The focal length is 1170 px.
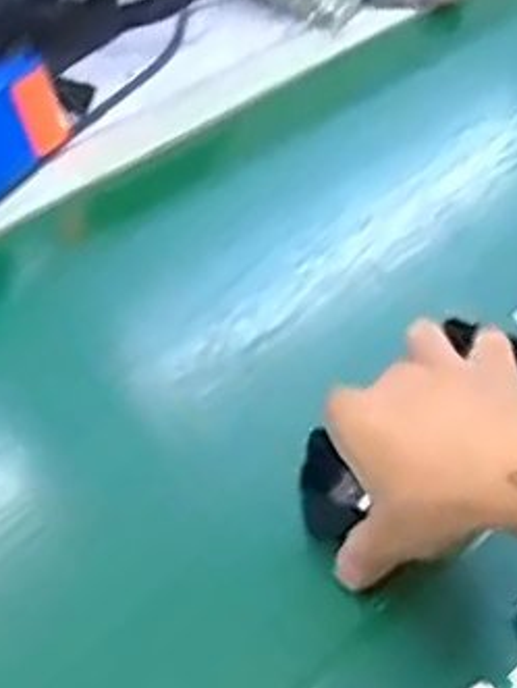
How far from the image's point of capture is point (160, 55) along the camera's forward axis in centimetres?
98.1

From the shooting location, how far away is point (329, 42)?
95.2 centimetres

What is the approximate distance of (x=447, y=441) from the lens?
0.439 m

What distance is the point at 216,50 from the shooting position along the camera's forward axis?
3.188ft

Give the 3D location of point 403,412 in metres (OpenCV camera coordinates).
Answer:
(0.058, 0.027, 0.469)

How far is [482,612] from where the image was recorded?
1.695 feet

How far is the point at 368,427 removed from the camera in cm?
48.5

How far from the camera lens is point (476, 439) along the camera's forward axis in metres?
0.431

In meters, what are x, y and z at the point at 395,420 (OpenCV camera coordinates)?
(0.055, 0.031, 0.468)

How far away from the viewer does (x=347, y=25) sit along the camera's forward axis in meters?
0.958

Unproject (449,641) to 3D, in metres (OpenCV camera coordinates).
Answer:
(0.084, 0.130, 0.516)

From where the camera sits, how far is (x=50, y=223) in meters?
0.869
